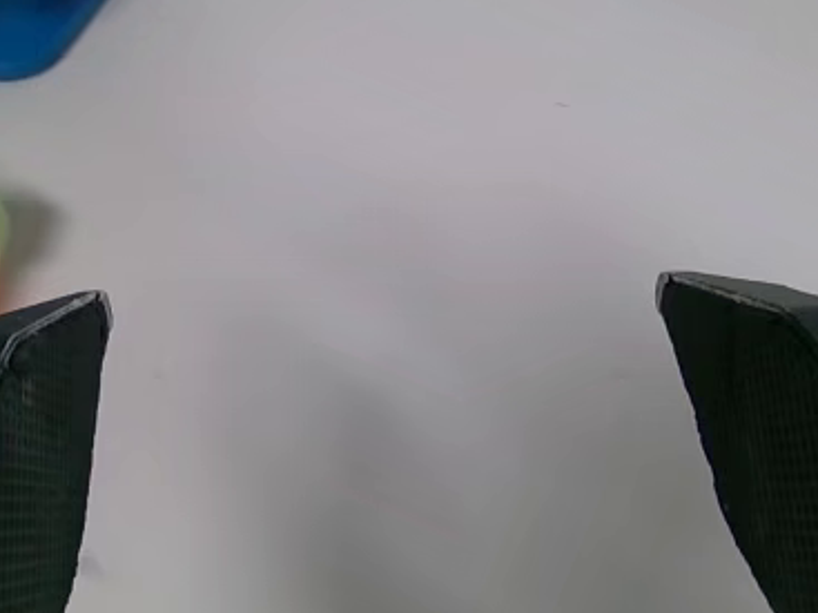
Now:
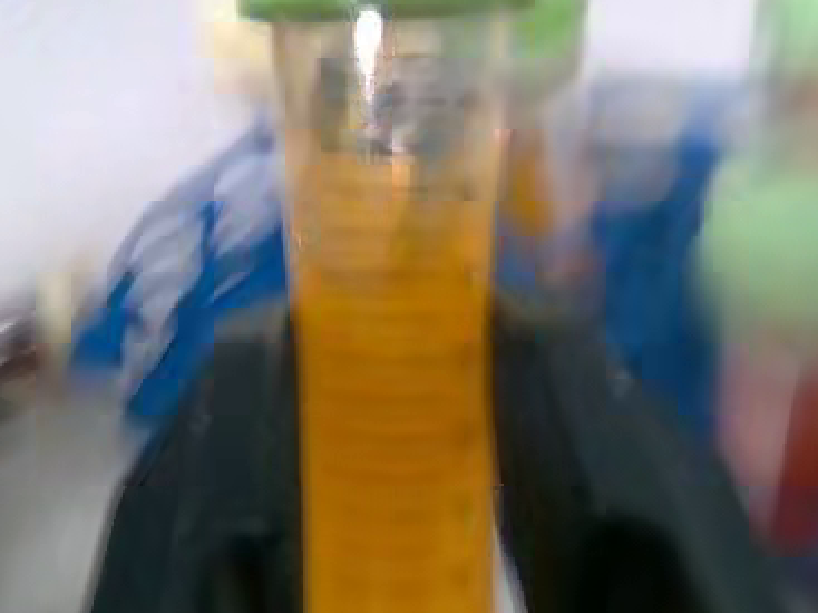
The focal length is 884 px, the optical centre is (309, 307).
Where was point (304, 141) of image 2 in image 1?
moved
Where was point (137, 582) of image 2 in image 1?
on the gripper
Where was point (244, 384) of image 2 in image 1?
on the gripper
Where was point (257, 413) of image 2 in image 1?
on the gripper
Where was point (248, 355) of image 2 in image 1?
on the gripper
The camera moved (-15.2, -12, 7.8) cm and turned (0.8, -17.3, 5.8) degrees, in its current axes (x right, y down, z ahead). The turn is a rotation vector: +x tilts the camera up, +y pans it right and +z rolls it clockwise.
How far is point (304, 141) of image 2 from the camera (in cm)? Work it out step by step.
In image 1: it moved, so can't triangulate
Estimated depth ≈ 9.0 cm
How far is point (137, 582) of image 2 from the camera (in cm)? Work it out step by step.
In image 1: it moves with the camera, so can't triangulate
Estimated depth ≈ 6.3 cm
